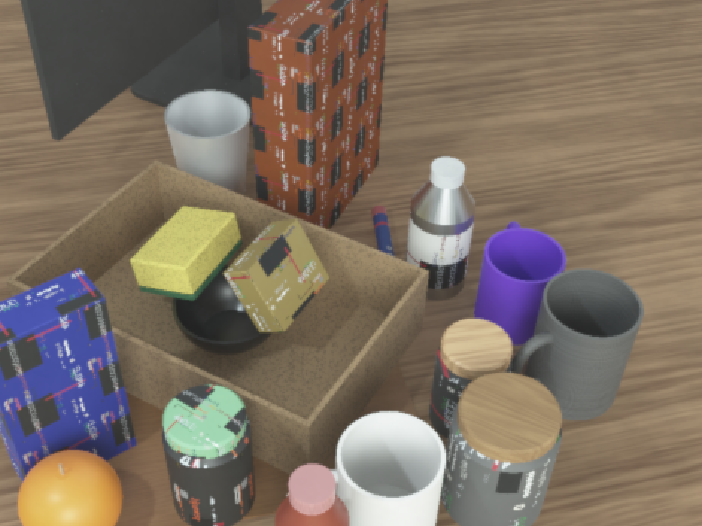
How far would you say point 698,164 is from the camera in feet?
3.612

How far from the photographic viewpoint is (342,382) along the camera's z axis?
2.448 feet

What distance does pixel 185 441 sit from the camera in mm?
662

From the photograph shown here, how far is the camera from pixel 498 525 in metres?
0.715

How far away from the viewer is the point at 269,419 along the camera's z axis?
0.736m

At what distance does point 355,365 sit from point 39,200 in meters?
0.445

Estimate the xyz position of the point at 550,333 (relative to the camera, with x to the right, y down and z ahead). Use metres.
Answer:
(0.163, 0.057, 0.775)

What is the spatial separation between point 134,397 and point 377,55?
0.413 metres

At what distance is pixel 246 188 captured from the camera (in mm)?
1043

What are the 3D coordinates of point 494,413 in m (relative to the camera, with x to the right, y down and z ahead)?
(0.103, 0.108, 0.683)

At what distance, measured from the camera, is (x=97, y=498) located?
2.248 ft

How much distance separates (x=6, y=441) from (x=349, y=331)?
1.017 ft

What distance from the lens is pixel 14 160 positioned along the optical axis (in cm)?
106.7

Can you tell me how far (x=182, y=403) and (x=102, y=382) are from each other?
74mm

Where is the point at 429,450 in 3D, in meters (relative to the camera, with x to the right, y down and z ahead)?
(0.058, 0.139, 0.701)

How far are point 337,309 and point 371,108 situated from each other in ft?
0.751

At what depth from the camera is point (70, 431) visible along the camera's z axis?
728 millimetres
